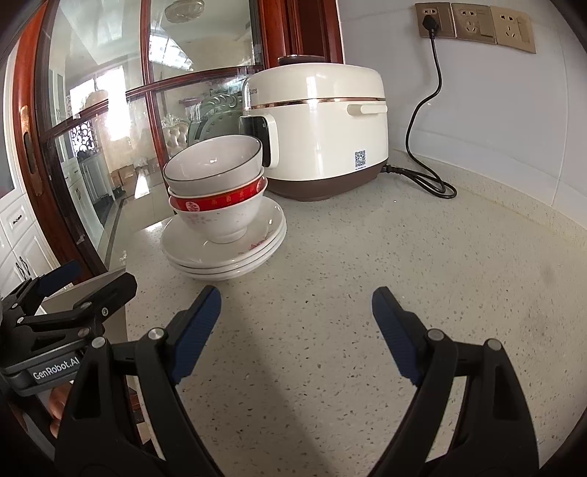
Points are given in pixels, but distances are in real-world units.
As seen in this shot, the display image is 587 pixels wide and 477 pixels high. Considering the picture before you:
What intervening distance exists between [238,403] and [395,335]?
4.62 inches

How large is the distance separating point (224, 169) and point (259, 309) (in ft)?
0.521

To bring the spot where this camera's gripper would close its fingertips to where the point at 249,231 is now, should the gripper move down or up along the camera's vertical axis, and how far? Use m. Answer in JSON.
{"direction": "up", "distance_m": 0.037}

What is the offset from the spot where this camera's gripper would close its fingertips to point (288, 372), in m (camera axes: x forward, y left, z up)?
(0.009, 0.005, -0.063)

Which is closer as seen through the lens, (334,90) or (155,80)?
(334,90)

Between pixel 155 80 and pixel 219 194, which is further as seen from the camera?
pixel 155 80

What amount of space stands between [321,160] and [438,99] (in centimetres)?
30.2

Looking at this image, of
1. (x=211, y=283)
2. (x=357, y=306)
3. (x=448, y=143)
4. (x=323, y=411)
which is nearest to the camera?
(x=323, y=411)

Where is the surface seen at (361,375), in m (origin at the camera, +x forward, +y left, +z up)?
(0.128, -0.047, -0.099)

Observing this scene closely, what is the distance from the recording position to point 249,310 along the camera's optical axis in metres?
0.191

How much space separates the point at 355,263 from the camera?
0.229 metres

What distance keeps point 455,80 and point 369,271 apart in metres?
0.407

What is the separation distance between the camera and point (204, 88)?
1.459 feet

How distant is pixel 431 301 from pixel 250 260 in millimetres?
172

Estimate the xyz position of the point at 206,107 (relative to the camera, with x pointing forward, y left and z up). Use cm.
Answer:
(47.7, 22.1, 31.3)

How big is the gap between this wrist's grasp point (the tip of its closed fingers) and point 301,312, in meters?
0.064

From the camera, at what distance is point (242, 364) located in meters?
0.146

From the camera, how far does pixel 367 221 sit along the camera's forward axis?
29.3cm

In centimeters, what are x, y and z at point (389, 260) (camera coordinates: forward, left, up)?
(22.4, -10.1, -3.0)

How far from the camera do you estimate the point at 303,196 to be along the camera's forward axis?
34.0 centimetres

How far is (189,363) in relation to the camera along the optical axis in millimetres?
70

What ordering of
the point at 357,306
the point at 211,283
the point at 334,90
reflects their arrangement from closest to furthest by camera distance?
the point at 357,306 → the point at 211,283 → the point at 334,90

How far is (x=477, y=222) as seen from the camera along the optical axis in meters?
0.258

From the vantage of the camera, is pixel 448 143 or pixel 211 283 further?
pixel 448 143

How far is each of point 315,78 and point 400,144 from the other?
0.294 metres

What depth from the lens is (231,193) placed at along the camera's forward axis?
0.611 feet

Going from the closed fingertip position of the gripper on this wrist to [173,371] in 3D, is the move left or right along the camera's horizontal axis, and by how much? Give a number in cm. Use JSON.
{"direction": "left", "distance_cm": 4.3}
